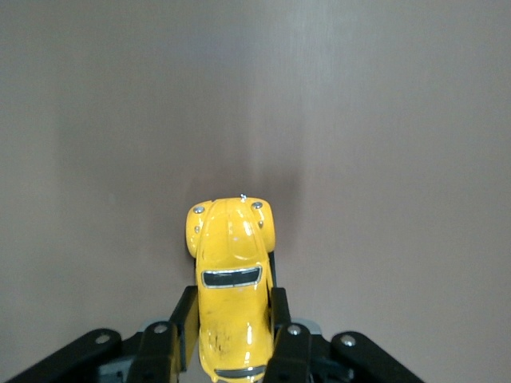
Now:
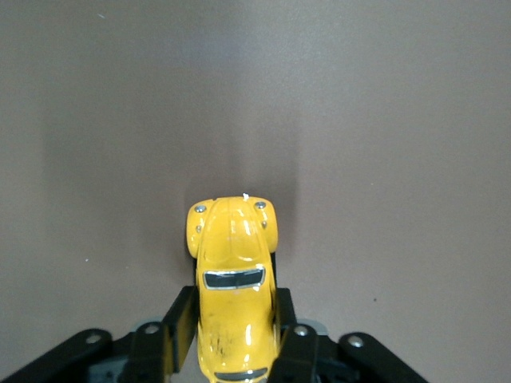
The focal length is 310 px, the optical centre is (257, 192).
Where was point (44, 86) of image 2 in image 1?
[60, 262]
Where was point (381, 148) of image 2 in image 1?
[375, 309]
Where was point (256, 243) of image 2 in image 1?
moved
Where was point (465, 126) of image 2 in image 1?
[458, 286]
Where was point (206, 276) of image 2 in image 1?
moved
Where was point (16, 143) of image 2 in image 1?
[35, 313]
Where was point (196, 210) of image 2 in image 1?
moved
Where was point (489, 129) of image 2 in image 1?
[482, 288]
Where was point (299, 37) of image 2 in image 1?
[296, 209]
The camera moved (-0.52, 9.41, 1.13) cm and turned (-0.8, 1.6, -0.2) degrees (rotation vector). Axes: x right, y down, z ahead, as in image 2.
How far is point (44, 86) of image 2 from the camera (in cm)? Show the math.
Same point in image 1: (60, 262)
Lens distortion: small
With the camera's turn undone = (60, 262) rotated by (0.8, -1.6, 0.2) degrees = (48, 258)
Disparity in y = 258 - 86 = 172 px
Pixels from centre = 258 - 192 = 66 px
Depth = (focal length × move down - pixels from centre × move ahead) / disparity = (310 × 9.41 - 66 × 1.13) / 172 = (2917.1 - 74.58) / 172 = 2842.52 / 172 = 16.5 cm
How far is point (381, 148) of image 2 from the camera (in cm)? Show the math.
Same point in image 1: (375, 309)
Lens distortion: small
With the camera's turn undone = (375, 309) rotated by (0.8, -1.6, 0.2) degrees = (364, 303)
Disparity in y = 303 - 148 = 155 px
Pixels from centre = 303 - 192 = 111 px
Depth = (focal length × move down - pixels from centre × move ahead) / disparity = (310 × 9.41 - 111 × 1.13) / 155 = (2917.1 - 125.43) / 155 = 2791.67 / 155 = 18.0 cm
